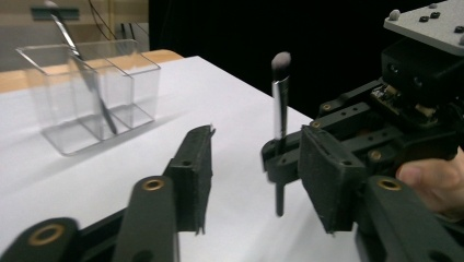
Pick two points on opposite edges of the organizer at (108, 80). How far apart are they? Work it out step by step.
Real span ≈ 11.4 cm
Edge pixels: (83, 43), (112, 137)
Span in the image = √((112 − 83)² + (137 − 43)²) = 98 px
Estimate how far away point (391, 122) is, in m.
0.170
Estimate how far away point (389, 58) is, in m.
0.166
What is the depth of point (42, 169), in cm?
24.4
